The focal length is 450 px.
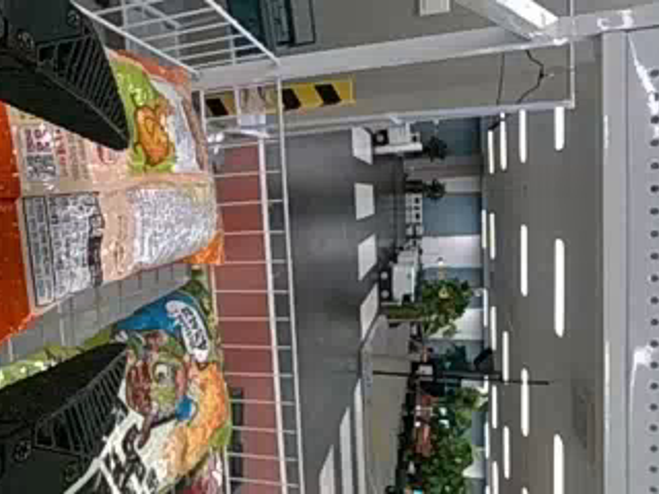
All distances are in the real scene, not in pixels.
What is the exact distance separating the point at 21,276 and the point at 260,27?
1586mm

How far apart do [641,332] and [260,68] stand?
0.364m

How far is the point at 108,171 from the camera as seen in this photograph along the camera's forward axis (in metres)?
0.228

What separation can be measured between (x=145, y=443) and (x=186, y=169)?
179 mm

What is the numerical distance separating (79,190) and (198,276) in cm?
17.7

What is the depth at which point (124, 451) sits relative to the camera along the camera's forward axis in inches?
9.55

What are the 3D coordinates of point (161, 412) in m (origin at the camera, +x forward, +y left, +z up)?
(0.278, 0.107, -0.106)

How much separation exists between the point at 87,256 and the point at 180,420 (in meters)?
0.141

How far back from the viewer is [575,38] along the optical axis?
0.336 metres

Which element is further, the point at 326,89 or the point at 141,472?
the point at 326,89

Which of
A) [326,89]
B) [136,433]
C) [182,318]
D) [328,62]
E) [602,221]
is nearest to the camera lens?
[136,433]

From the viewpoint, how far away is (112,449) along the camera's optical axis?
0.768ft

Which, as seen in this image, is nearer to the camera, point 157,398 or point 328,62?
point 157,398

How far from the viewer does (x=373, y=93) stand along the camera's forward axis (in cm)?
205.4

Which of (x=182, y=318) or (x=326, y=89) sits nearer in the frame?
(x=182, y=318)

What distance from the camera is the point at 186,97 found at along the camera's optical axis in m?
0.339

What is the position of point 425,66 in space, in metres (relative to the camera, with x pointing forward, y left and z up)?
(1.950, -0.410, 0.779)

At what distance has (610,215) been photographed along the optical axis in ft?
1.110

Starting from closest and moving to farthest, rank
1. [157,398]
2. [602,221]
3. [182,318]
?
[157,398], [182,318], [602,221]

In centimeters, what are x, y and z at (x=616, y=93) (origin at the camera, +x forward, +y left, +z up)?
(33.0, -20.5, 11.0)

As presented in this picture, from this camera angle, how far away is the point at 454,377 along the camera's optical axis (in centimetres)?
644.4

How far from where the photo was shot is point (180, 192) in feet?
0.979

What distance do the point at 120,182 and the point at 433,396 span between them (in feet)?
23.127
